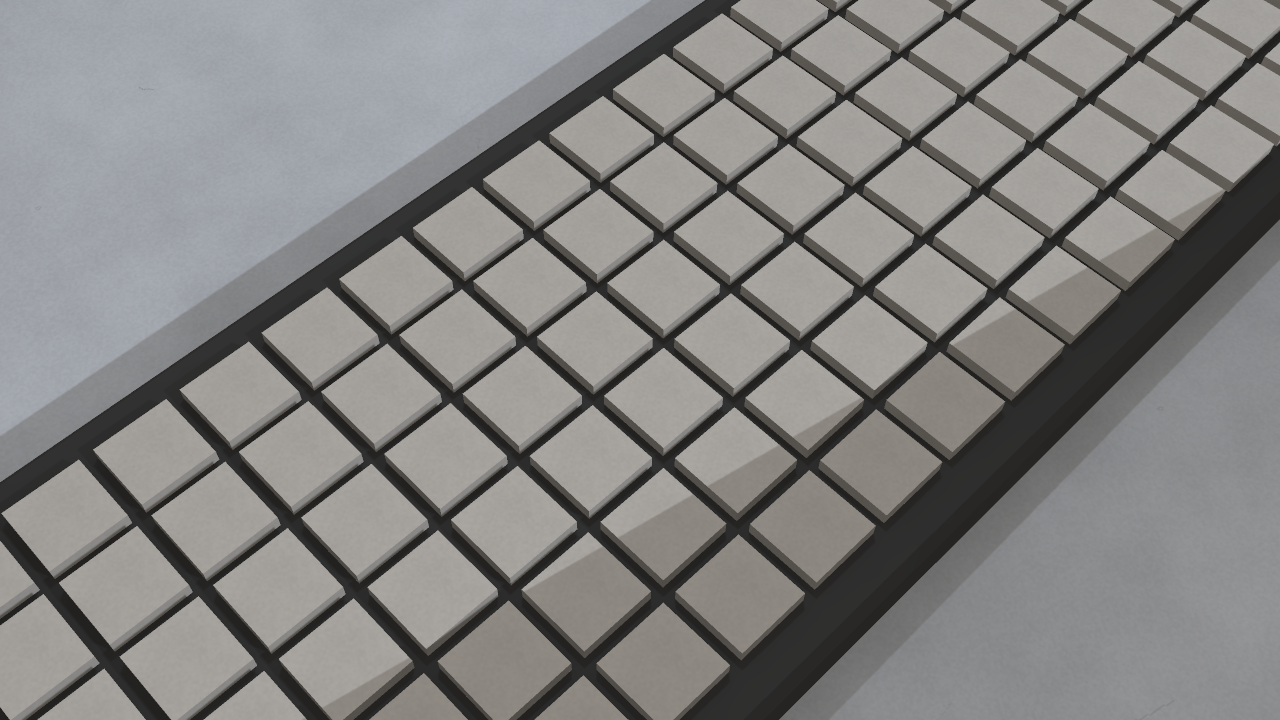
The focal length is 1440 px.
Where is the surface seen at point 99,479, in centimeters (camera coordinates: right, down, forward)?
(-10.0, 2.2, 26.6)

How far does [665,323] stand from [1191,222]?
0.113m

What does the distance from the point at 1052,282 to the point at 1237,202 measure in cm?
5.0

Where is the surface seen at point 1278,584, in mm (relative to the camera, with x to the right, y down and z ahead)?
(121, 42, 272)

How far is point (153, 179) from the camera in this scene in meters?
0.325

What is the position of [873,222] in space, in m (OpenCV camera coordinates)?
(0.048, -0.028, 0.298)

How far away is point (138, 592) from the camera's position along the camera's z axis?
250mm

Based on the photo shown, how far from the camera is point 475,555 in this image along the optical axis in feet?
0.846

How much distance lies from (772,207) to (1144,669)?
11.6 centimetres

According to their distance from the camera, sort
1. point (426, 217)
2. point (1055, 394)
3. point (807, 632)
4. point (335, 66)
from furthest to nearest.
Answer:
point (335, 66) > point (426, 217) > point (1055, 394) > point (807, 632)

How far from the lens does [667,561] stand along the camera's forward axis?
0.835 feet

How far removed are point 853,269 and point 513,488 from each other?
0.274ft

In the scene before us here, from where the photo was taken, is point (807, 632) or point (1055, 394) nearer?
point (807, 632)

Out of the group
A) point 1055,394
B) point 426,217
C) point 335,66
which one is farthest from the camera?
point 335,66

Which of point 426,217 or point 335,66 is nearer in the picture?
point 426,217

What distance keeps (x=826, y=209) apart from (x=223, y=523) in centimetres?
13.7

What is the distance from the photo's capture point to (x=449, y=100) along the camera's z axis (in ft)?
1.114

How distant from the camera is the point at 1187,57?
0.326 meters

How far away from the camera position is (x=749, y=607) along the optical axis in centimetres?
25.0

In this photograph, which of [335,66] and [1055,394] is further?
[335,66]

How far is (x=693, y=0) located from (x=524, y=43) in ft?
0.146

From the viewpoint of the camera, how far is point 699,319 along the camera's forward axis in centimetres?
28.4

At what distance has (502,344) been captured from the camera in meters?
0.280
